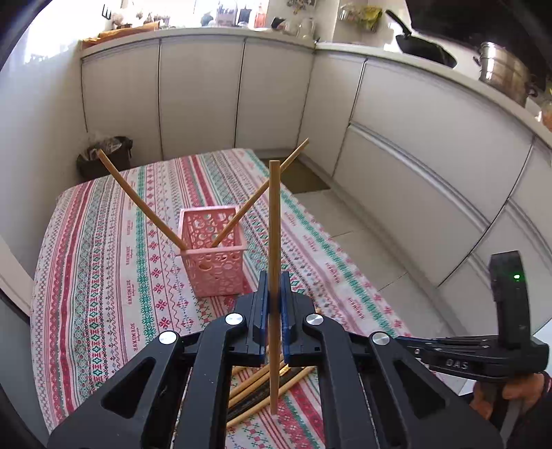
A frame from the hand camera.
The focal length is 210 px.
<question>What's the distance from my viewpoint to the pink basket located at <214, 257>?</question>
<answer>Approximately 22.5 centimeters.</answer>
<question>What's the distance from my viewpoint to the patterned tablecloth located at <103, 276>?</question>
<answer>Approximately 25.4 centimeters.</answer>
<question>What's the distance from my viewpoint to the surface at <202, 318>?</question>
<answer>Approximately 25.1 centimeters.</answer>
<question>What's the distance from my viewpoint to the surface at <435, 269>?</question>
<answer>Approximately 61.0 centimeters.</answer>
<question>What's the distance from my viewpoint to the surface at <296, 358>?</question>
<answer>Approximately 6.3 centimeters.</answer>
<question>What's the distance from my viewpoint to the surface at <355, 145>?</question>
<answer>Approximately 86.6 centimeters.</answer>
